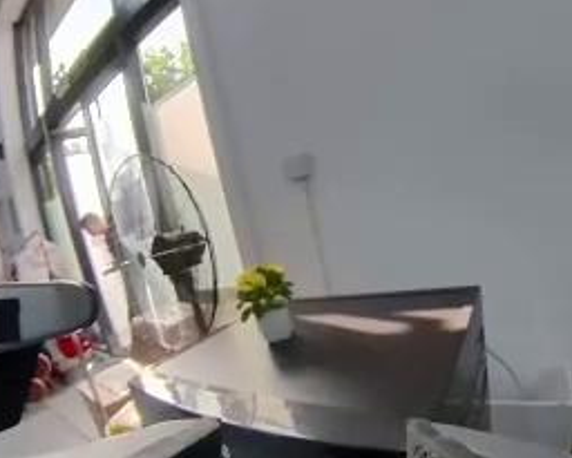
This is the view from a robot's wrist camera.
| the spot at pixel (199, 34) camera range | 133.7 cm |
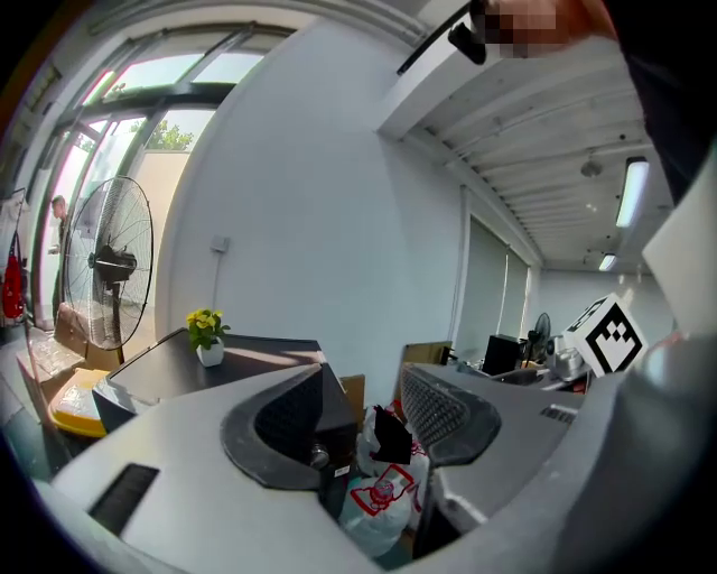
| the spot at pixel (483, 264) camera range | 208.2 cm |
